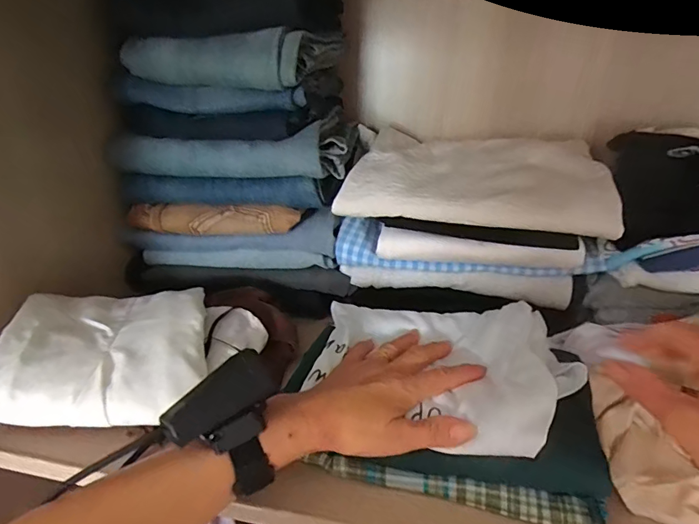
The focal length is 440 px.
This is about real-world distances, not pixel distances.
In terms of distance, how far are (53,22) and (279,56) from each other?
290mm

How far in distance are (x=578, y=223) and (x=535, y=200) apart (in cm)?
5.0

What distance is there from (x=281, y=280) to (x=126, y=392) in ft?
0.78

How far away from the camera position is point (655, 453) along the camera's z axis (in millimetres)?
349

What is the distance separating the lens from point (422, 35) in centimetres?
63.2

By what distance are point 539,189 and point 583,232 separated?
6.8 centimetres

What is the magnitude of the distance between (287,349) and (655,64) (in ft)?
1.96

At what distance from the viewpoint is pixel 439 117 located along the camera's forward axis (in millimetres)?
664

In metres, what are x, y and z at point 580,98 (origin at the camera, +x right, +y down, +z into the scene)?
(0.326, -0.230, 0.624)

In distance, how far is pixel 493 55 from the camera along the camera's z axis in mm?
622

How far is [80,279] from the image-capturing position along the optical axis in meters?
0.69

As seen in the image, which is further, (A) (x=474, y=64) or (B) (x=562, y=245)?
(A) (x=474, y=64)

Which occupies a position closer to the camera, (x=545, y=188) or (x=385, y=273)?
(x=545, y=188)

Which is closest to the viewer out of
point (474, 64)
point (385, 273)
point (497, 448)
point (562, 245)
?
point (497, 448)

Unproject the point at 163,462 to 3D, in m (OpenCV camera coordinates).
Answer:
(-0.113, 0.123, 0.271)

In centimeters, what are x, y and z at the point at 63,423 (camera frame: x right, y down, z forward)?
(-23.0, 13.0, 35.7)

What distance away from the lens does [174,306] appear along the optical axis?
45.2 centimetres

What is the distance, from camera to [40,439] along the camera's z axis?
0.36m

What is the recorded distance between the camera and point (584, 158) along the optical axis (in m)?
0.53

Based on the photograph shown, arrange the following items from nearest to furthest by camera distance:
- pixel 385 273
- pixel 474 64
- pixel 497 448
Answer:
pixel 497 448, pixel 385 273, pixel 474 64

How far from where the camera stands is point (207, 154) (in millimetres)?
525

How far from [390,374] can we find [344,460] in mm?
76
